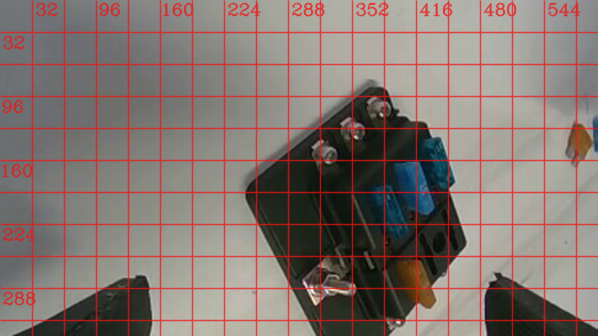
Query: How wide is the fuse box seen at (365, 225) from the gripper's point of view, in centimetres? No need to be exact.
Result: ~7 cm
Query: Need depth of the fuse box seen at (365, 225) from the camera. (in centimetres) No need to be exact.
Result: ~20 cm
